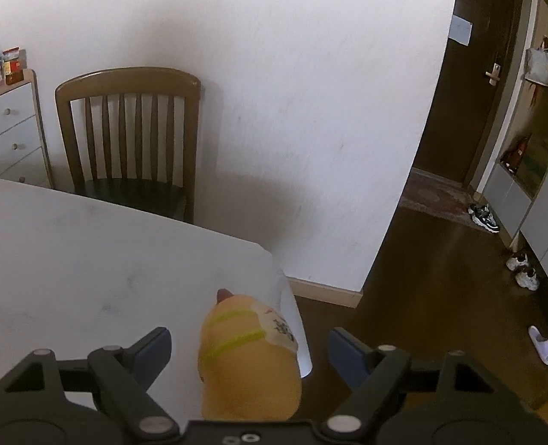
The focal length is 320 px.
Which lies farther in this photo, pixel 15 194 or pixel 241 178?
pixel 241 178

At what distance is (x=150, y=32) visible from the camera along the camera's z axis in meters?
0.732

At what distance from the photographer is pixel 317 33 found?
695mm

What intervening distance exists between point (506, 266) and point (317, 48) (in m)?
1.764

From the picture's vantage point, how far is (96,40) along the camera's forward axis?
74.9 centimetres

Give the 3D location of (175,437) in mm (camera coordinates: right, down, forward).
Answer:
(-18, 40, 48)

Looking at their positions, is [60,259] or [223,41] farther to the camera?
[223,41]

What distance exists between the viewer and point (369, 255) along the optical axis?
1054mm

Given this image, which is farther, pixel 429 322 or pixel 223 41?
pixel 429 322

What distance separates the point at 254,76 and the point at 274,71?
5.7 cm

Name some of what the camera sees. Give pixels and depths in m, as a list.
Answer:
- chair (130,137): 0.886 m
- yellow plush toy (250,364): 0.119 m

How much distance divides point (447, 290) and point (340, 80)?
3.728 ft

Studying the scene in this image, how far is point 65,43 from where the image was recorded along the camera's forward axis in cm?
75.1

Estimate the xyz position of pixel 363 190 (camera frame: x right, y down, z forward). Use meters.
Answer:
(0.267, -0.099, 0.922)

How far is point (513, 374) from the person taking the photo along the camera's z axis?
98.2 centimetres

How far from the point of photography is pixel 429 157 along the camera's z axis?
2.338m

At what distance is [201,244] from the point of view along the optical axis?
0.246m

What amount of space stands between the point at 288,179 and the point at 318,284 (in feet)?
1.443
